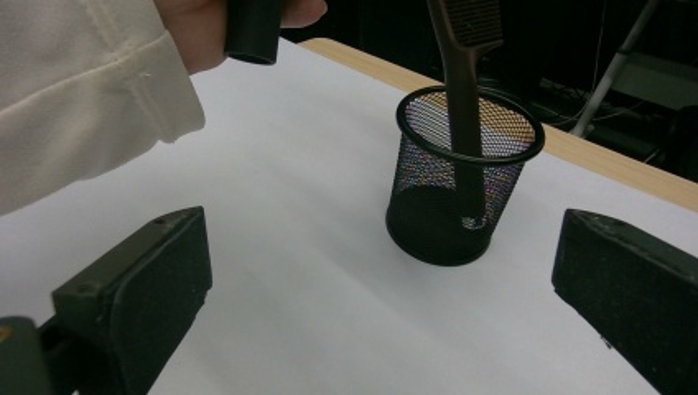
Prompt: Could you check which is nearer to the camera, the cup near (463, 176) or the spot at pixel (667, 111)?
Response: The cup near (463, 176)

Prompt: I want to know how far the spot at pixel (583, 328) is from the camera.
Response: 0.23m

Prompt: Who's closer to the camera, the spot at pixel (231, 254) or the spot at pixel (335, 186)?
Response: The spot at pixel (231, 254)

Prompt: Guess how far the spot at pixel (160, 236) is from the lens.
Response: 0.07m

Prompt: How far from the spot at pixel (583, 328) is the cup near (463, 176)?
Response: 0.13m

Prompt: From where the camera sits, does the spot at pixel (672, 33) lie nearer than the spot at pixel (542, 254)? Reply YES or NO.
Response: NO

